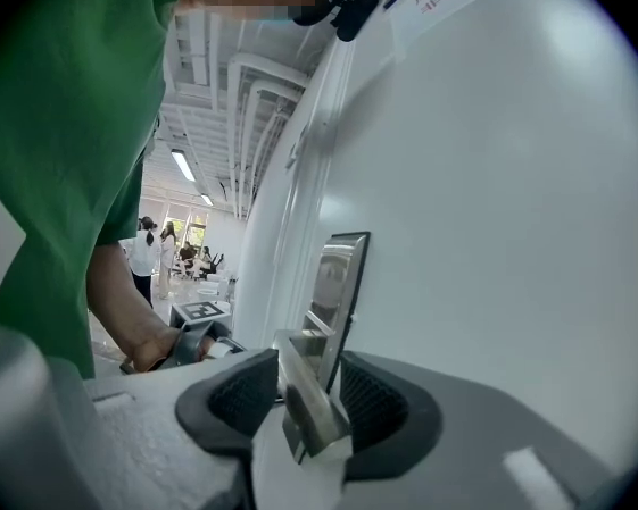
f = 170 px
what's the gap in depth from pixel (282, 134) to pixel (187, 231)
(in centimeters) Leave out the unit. 312.6
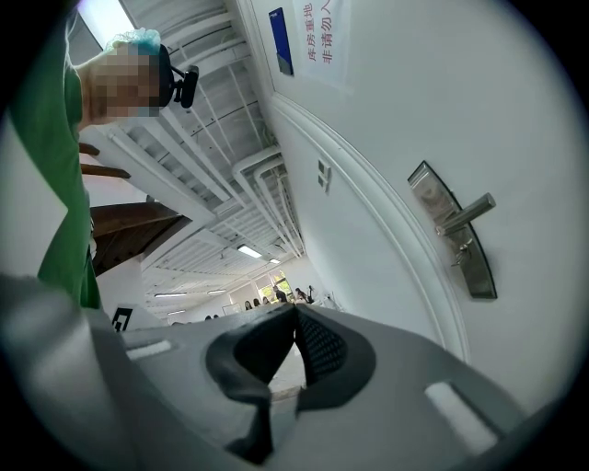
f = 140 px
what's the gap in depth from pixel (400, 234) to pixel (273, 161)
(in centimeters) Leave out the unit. 93.4
